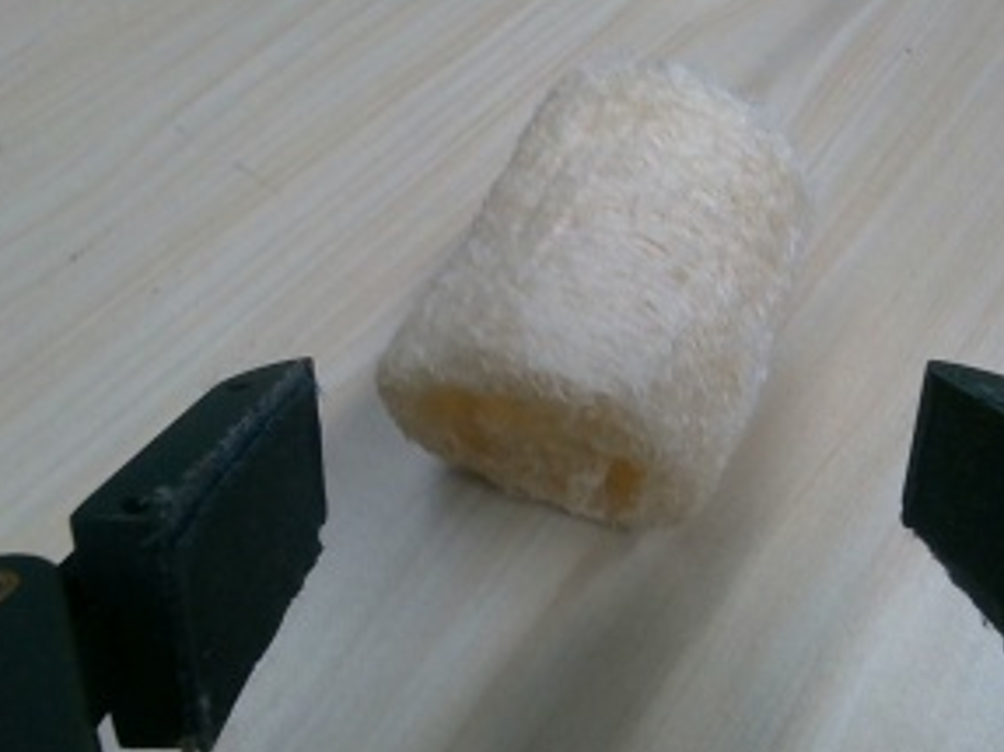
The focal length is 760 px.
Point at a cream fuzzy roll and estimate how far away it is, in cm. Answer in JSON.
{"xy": [571, 369], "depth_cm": 11.0}
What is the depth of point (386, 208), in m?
0.206
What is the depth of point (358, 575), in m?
0.157
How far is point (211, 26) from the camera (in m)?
0.245
